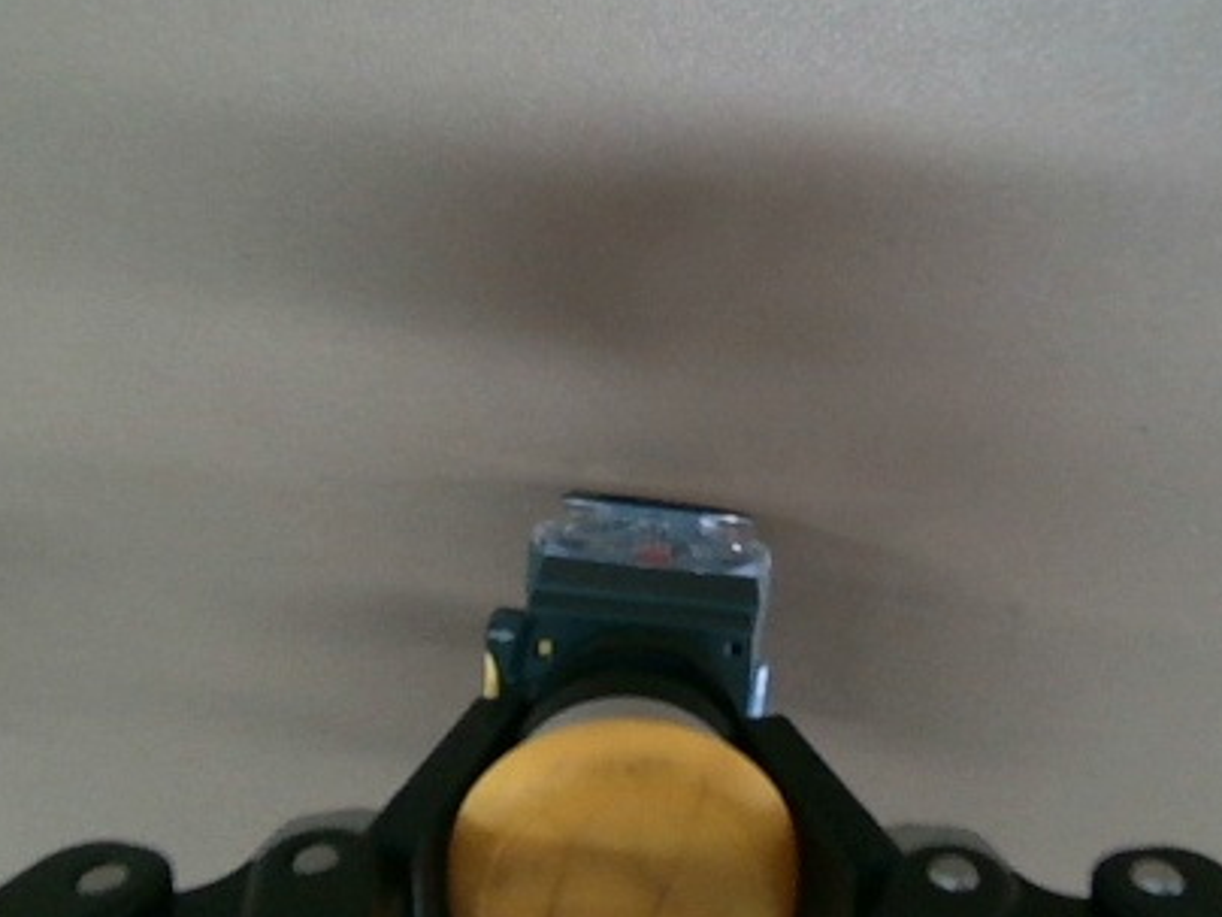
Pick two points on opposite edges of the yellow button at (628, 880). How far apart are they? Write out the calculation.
Physical size ≈ 3.5 cm
Edges: (449, 880), (793, 880)
Size in the image = 793 − 449 = 344 px
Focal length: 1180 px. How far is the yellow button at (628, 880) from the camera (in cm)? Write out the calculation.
Depth = focal length × physical size ÷ size in the image = 1180 × 3.5 ÷ 344 = 12.0 cm
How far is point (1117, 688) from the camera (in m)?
0.20
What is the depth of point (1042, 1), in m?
0.18
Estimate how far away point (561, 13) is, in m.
0.18
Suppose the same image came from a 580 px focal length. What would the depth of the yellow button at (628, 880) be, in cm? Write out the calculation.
Depth = focal length × physical size ÷ size in the image = 580 × 3.5 ÷ 344 = 5.9 cm
